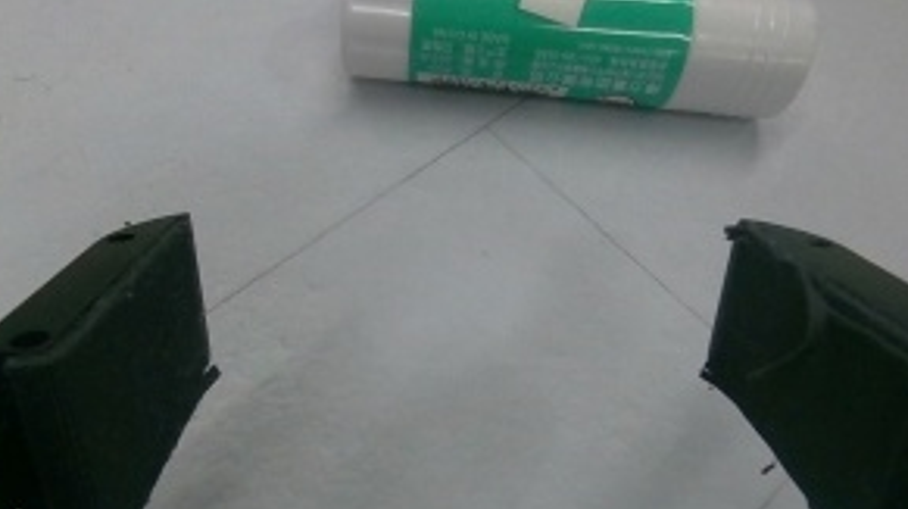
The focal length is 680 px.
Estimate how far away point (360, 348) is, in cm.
12.7
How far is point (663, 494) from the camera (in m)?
0.118
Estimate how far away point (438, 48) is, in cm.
13.9
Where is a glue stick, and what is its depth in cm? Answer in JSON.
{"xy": [581, 35], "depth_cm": 13.5}
